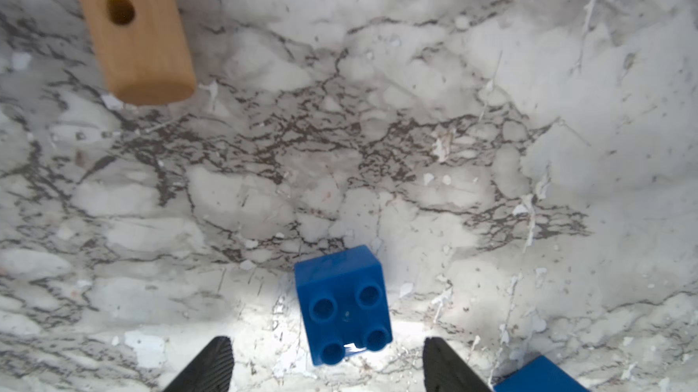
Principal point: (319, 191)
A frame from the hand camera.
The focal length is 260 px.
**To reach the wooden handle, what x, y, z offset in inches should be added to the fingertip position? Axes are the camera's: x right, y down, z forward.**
-1.9, -3.6, -1.1

